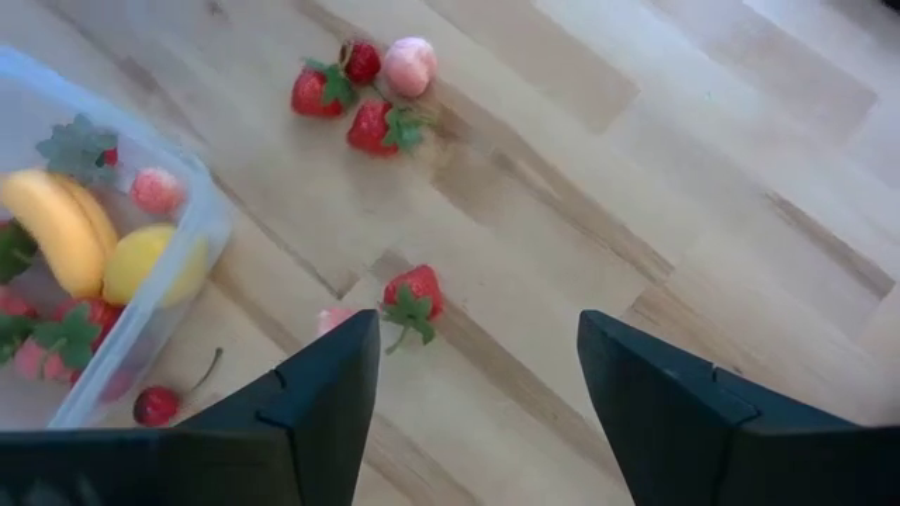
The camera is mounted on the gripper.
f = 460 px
<question>How far in front of the end effector tip, along its axis, is the loose strawberry @ 412,294? In cm, please.</question>
<answer>11.7 centimeters</answer>
<question>How far must the arm move sideways so the gripper is aligned with the loose strawberry @ 412,294? In cm, please.</question>
<answer>left: 2.9 centimeters</answer>
